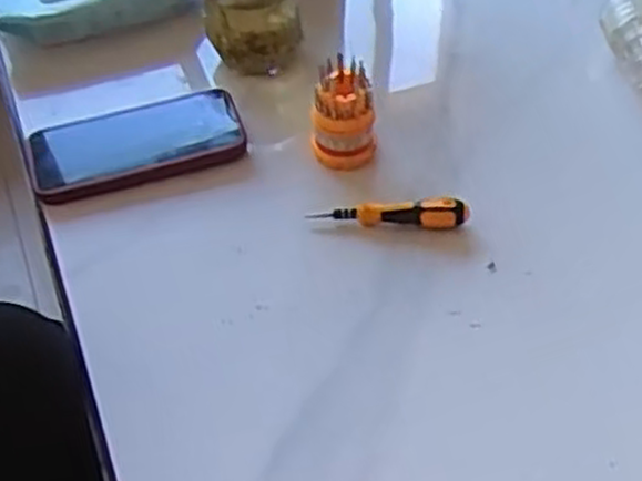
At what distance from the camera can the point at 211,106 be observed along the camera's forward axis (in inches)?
28.59

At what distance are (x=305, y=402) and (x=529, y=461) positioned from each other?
138mm

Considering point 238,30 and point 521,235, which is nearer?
point 521,235

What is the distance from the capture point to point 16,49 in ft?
2.647

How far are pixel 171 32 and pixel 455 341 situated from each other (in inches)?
17.23

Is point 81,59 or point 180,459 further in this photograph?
point 81,59

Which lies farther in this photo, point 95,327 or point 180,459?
point 95,327

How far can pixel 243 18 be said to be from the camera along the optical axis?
728 mm

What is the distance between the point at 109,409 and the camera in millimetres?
569

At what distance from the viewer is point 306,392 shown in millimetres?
550

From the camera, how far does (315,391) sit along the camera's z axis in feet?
1.804

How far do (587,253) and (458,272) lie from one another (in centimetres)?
9.1

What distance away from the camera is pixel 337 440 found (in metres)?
0.524

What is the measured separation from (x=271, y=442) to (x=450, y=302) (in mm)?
153

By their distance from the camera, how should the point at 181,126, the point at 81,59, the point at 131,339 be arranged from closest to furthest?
1. the point at 131,339
2. the point at 181,126
3. the point at 81,59

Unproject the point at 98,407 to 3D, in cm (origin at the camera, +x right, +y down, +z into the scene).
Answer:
(-14.2, 10.7, 57.2)

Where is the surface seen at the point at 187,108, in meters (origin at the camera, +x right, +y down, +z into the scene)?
(-0.108, -0.107, 0.720)

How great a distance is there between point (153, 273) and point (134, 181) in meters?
0.086

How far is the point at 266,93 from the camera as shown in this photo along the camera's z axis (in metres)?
0.760

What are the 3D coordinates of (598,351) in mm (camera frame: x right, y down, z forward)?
(175, 70, 553)

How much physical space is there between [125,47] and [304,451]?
0.464 meters

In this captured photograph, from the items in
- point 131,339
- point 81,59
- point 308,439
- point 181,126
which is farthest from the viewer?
point 81,59

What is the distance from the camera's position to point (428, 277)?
1.993ft
